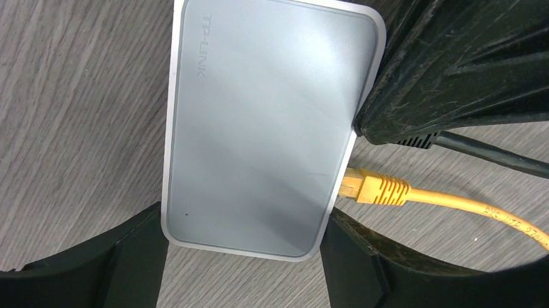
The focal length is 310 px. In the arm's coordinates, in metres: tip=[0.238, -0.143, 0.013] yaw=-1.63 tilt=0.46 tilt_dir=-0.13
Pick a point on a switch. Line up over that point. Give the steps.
Switch: pixel (259, 127)
Where the gripper would land: (241, 208)
Error right in the image: about 0.006 m
Error up in the image: about 0.047 m
Image right, in the arm's axes = (cos(yaw), sin(yaw)) = (cos(-1.63), sin(-1.63)) = (-0.059, -0.998)
Image up, in the arm's axes = (-sin(yaw), cos(yaw)) = (0.998, -0.059)
Move = error right * image right + error up * image up = 0.006 * (-0.059, -0.998) + 0.047 * (0.998, -0.059) = (0.047, -0.009) m
New position = tip + move = (0.238, -0.143) + (0.047, -0.009) = (0.285, -0.152) m
Distance to move = sqrt(0.047^2 + (-0.009)^2) = 0.048 m
Lined up before the move (within 0.02 m)? 0.048 >= 0.02, so no
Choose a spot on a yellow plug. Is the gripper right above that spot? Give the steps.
Yellow plug: pixel (373, 189)
Where the gripper would land: (241, 208)
Error right in the image: about 0.055 m
Error up in the image: about 0.017 m
Image right, in the arm's axes = (cos(yaw), sin(yaw)) = (cos(-1.63), sin(-1.63)) = (-0.059, -0.998)
Image up, in the arm's axes = (-sin(yaw), cos(yaw)) = (0.998, -0.059)
Move = error right * image right + error up * image up = 0.055 * (-0.059, -0.998) + 0.017 * (0.998, -0.059) = (0.014, -0.056) m
New position = tip + move = (0.238, -0.143) + (0.014, -0.056) = (0.252, -0.199) m
Distance to move = sqrt(0.014^2 + (-0.056)^2) = 0.058 m
Lined up (within 0.02 m)? 0.058 >= 0.02, so no
